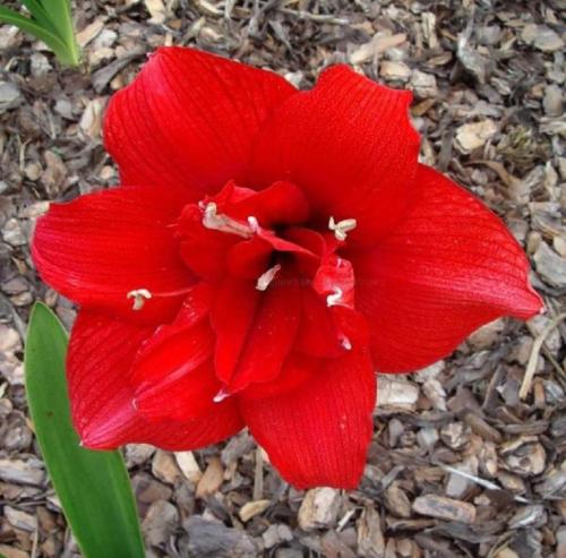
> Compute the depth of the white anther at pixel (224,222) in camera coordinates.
391 mm.
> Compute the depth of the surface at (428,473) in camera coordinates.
579 mm.
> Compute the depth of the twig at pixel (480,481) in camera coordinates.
576 mm.
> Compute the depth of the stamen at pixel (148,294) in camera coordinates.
404 mm.
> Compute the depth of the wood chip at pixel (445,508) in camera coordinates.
571 mm.
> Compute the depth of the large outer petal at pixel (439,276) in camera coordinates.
412 mm.
